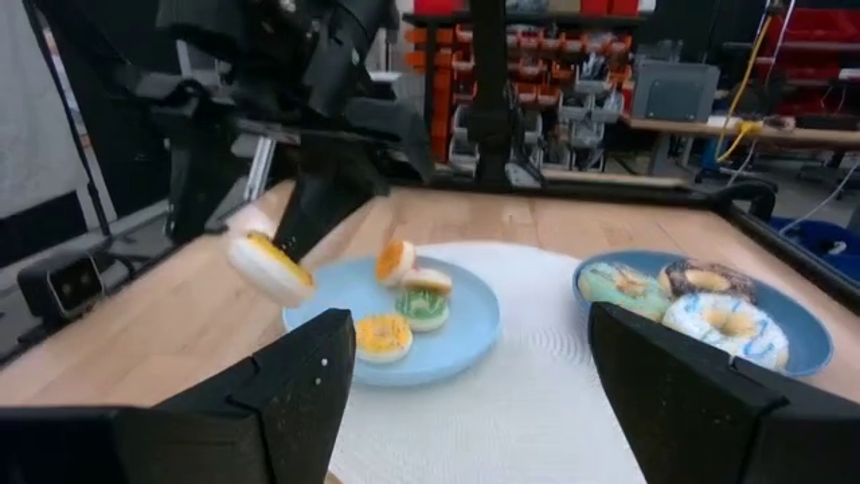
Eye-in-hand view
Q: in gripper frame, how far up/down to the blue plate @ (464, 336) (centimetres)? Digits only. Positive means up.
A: -14.1
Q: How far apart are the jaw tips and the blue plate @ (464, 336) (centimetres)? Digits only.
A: 25.6
